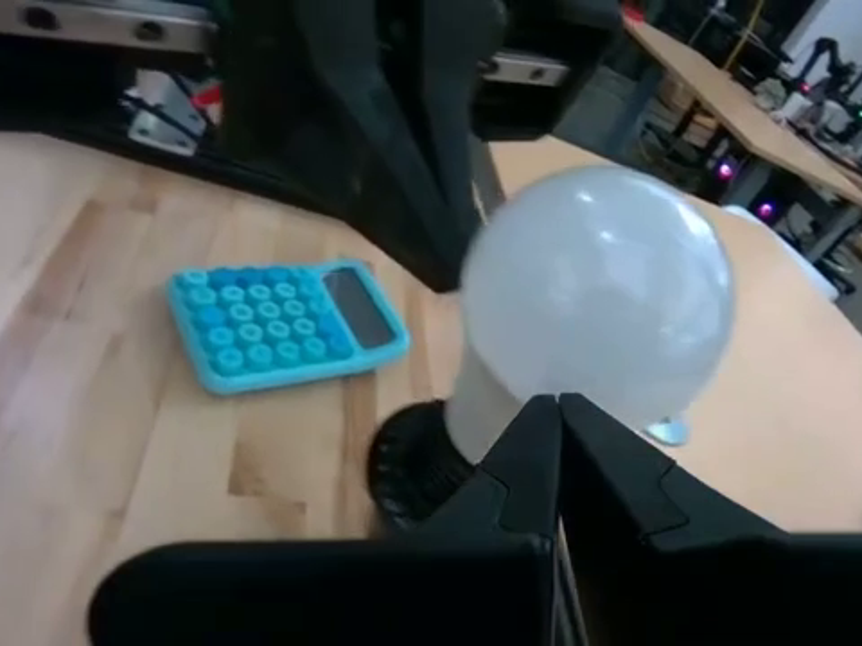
- From the viewpoint of someone looking back toward the camera, is the lightbulb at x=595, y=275 right of the blue calculator?
A: no
B: yes
- A
- If a vertical crop line were drawn between the blue calculator and the lightbulb, which side, left or right, should you keep to retain the blue calculator?
A: right
B: left
- B
- Assuming they are the same real size, which would fill less of this camera's frame, the blue calculator or the lightbulb?
A: the blue calculator
B: the lightbulb
- A
- If two balls were rolled at equal speed straight from the camera, one to the blue calculator and one to the lightbulb, which object would be hit first, the blue calculator or the lightbulb?
A: the lightbulb
B: the blue calculator
- A
